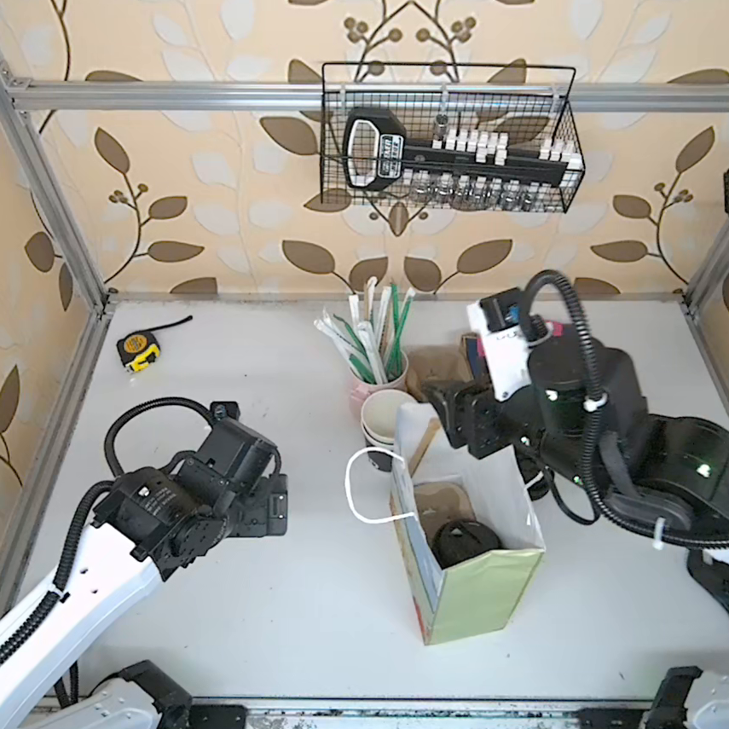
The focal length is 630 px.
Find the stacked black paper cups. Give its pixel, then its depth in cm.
(378, 425), 89.8 cm
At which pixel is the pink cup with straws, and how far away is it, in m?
(367, 339), 0.884 m
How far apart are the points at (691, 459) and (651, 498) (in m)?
0.041
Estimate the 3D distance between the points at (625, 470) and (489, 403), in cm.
13.4
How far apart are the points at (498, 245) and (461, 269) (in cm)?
8.3
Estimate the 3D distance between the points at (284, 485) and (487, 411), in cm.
27.7
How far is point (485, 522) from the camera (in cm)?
83.4
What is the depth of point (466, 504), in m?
0.902
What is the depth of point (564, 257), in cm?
119.2
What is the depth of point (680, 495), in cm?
42.4
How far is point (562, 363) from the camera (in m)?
0.450
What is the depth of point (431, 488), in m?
0.930
